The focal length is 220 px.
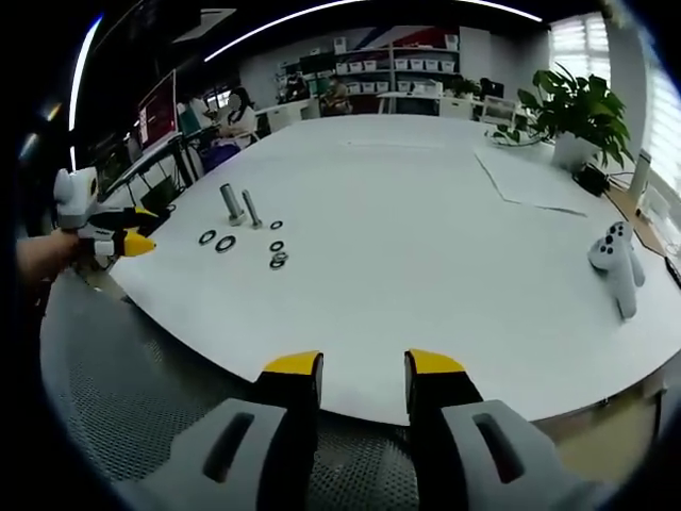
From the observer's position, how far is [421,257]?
0.23 meters

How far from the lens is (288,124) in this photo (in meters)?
3.03

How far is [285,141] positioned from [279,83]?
4929 millimetres

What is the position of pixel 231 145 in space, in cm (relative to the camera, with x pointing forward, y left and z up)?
(183.0, 123.0, 109.3)

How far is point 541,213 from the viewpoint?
269 millimetres

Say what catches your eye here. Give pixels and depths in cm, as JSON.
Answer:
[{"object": "tiny dark washers", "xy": [278, 253], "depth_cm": 26.4}]

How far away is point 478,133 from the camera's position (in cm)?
63.3

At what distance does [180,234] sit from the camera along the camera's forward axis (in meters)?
0.35

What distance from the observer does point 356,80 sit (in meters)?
4.04

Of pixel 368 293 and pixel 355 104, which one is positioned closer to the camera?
pixel 368 293

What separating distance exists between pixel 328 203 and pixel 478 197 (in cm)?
24.0

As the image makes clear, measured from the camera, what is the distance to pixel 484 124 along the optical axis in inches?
31.30

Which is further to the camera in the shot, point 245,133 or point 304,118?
point 304,118

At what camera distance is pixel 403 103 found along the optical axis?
3545mm

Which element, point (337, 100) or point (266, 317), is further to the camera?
point (337, 100)

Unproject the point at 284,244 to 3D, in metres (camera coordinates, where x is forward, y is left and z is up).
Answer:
(0.277, 0.088, 0.012)

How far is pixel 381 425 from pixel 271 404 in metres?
0.10

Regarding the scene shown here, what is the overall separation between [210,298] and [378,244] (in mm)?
209
